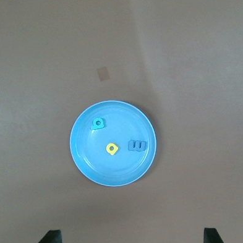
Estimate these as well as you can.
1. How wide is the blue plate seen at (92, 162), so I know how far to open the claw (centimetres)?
19.8 centimetres
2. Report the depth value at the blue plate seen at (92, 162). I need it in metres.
Maybe 0.569 metres.
